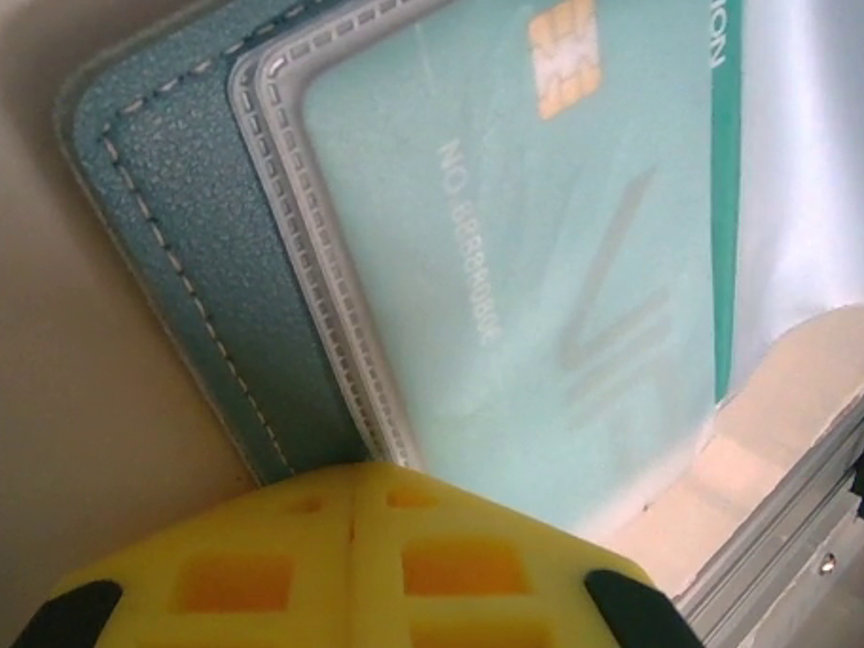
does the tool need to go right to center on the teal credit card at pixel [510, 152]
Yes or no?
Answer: Yes
